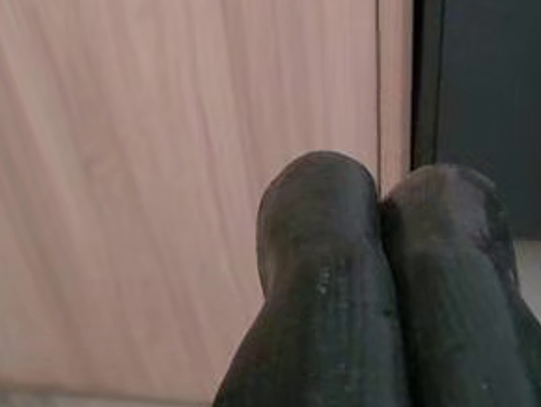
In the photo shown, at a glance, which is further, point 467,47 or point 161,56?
point 467,47

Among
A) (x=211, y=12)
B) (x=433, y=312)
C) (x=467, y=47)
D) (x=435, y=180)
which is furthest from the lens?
(x=467, y=47)

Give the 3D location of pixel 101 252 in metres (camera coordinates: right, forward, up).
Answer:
(-0.158, 0.731, -0.047)

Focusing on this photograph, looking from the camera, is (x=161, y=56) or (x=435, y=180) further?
(x=161, y=56)

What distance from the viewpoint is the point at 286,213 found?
0.287ft

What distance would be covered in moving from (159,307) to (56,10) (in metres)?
0.327

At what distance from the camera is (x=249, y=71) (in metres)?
0.555

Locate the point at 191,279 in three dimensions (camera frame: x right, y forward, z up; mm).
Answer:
(-74, 729, -72)

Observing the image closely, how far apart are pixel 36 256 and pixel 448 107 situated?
0.429m

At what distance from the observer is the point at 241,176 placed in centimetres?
62.7

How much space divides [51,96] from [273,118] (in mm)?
180

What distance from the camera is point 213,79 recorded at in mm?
567

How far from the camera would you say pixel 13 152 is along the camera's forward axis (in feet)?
2.180

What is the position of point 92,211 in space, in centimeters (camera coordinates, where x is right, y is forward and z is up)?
(-15.9, 69.5, -0.7)

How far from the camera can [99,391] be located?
35.44 inches

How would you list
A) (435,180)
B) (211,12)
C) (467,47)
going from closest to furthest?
(435,180), (211,12), (467,47)

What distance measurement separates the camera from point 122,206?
0.681 metres

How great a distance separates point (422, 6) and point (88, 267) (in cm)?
40.2

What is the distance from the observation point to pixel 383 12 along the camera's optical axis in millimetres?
500

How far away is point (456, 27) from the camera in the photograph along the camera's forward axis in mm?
679

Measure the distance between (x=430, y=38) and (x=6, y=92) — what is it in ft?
1.221

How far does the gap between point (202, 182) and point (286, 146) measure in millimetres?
87

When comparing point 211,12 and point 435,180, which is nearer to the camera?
point 435,180
